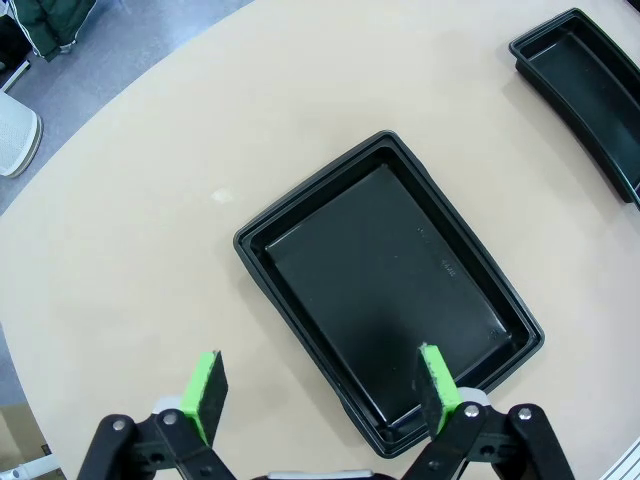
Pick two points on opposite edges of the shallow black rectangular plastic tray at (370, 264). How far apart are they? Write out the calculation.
Real size ≈ 13.4 cm
Edges: (307, 350), (471, 232)
Apparent size = sqrt((471 - 307)^2 + (350 - 232)^2) = 202 px
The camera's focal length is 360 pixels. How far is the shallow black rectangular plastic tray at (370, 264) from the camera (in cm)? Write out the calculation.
Depth = focal length * real size / apparent size = 360 * 13.4 / 202 = 23.9 cm
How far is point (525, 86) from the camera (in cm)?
27.2
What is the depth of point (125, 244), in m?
0.291
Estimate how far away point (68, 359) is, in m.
0.280
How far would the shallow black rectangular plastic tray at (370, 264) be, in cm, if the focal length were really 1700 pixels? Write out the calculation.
Depth = focal length * real size / apparent size = 1700 * 13.4 / 202 = 112.8 cm
